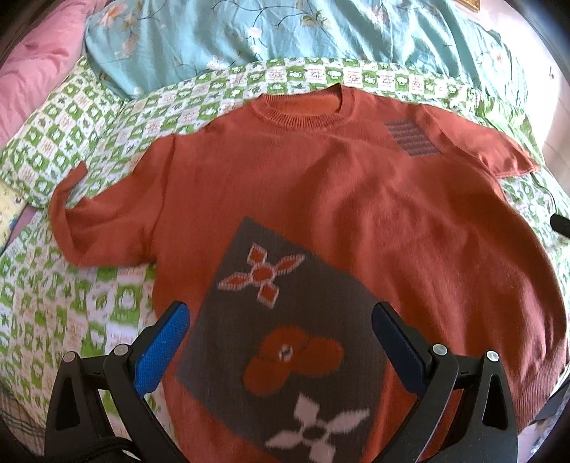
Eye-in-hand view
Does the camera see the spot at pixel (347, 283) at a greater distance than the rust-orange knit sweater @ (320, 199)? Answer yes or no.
No.
